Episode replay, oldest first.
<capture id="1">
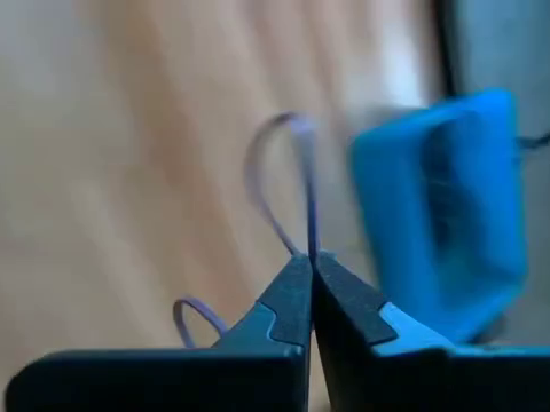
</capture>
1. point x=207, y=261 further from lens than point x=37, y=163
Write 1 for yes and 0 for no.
1
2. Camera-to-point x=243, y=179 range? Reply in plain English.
The distance from the camera to point x=243, y=179 comes out to 252 mm.
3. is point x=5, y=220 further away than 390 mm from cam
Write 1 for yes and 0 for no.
0
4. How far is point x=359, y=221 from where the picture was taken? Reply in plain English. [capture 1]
Point x=359, y=221 lies at roughly 312 mm from the camera.
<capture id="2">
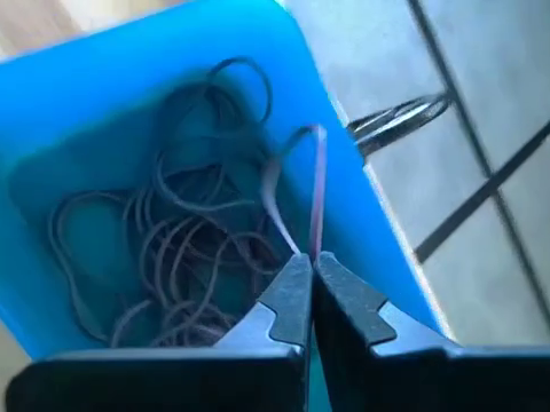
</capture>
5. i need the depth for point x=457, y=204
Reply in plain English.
The estimated depth of point x=457, y=204 from the camera is 1555 mm.
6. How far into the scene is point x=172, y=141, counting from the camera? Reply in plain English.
Point x=172, y=141 appears at a camera distance of 179 mm.
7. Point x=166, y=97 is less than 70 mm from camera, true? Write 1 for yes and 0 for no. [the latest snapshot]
0
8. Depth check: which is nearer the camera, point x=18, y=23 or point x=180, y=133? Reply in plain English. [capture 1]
Depth-wise, of point x=18, y=23 and point x=180, y=133, the nearer is point x=18, y=23.
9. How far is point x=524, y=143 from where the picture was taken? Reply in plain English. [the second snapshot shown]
Point x=524, y=143 has a depth from the camera of 1794 mm.
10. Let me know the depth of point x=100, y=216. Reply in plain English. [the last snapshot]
The image puts point x=100, y=216 at a depth of 165 mm.
